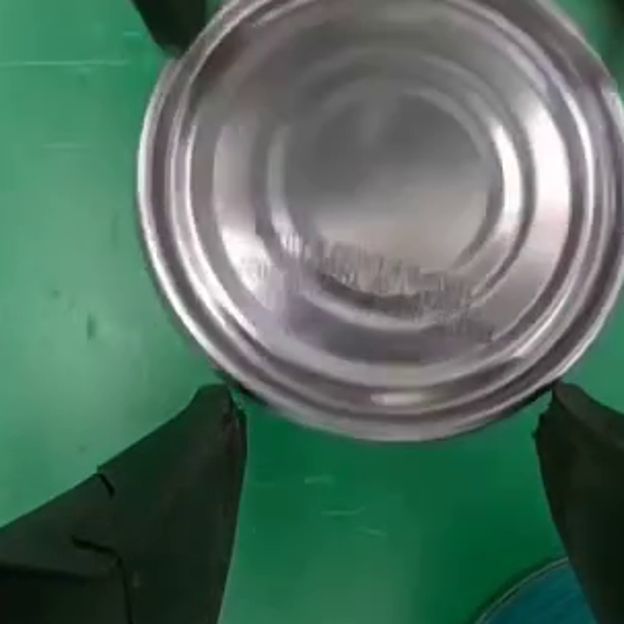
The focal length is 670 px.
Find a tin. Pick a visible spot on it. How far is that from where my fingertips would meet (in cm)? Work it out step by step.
Where the fingertips would meet: at (389, 421), depth ≈ 11.0 cm
Tin: at (388, 163), depth ≈ 12.1 cm
Forward = object depth - fingertip depth = 12.1 - 11.0 = 1.1 cm
Right of the fingertips ≈ 0.1 cm
Down from the fingertips ≈ -4.5 cm
Distance = √(forward² + right² + down²) = √(1.1² + 0.1² + (-4.5)²) = 4.6 cm
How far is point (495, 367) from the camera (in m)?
0.11
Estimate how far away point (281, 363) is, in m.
0.11
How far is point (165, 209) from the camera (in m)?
0.12
